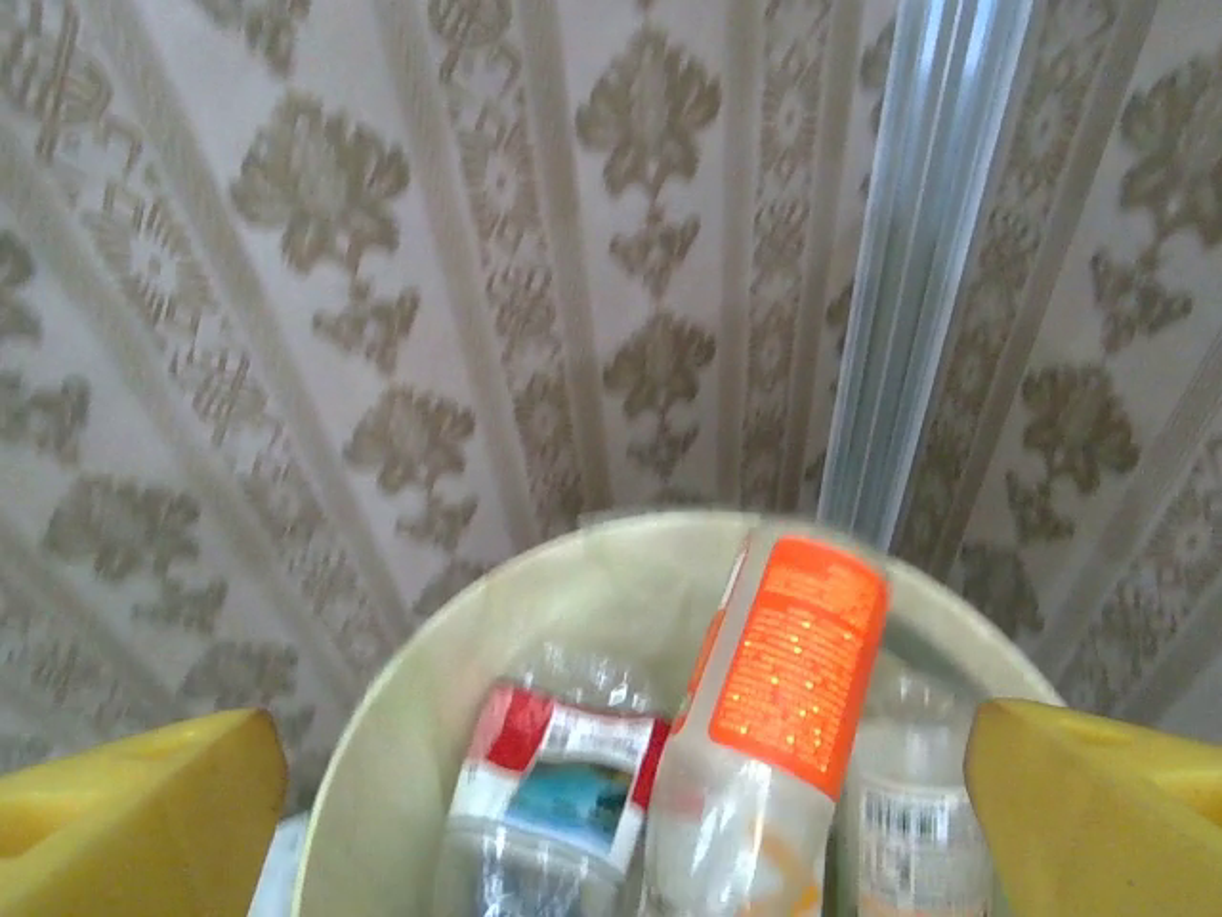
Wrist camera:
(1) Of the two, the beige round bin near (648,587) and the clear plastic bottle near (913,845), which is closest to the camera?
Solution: the clear plastic bottle
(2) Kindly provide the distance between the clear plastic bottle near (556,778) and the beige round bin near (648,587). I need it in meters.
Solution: about 0.086 metres
